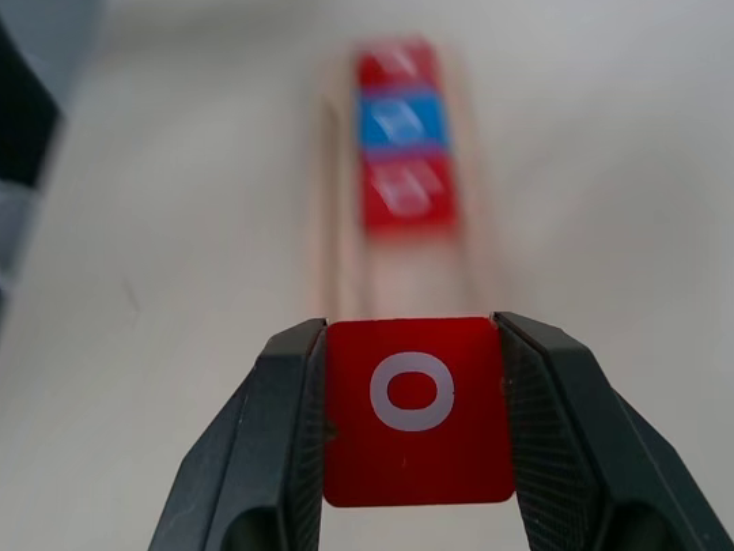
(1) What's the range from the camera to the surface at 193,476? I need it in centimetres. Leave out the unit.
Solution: 6
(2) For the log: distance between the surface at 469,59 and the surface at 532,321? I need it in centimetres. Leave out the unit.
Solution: 17
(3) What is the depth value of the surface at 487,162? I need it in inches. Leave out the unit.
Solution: 8
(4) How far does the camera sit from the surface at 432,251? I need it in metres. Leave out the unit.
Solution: 0.18
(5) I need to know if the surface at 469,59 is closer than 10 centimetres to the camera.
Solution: no
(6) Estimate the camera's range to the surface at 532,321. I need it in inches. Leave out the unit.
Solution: 4
